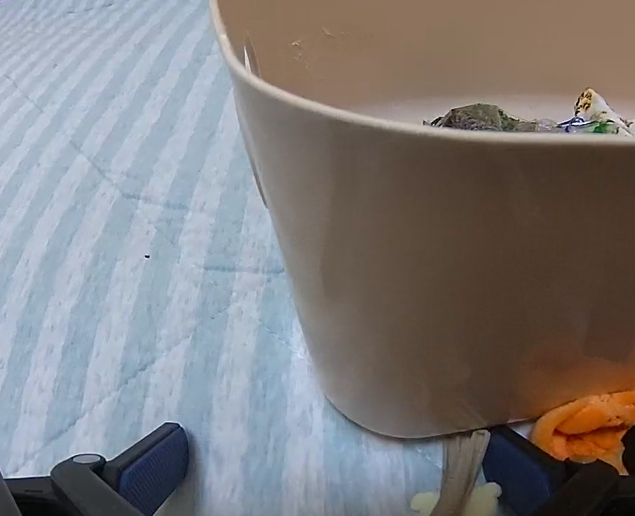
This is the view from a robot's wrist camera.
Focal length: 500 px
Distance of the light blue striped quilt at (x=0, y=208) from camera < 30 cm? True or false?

True

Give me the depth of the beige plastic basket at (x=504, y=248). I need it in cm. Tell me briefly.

Roughly 7.3 cm from the viewpoint.

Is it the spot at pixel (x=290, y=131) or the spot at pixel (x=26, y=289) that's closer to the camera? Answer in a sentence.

It looks like the spot at pixel (x=290, y=131) is nearer.

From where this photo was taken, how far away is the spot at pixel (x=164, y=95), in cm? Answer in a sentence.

That's 28.7 cm.

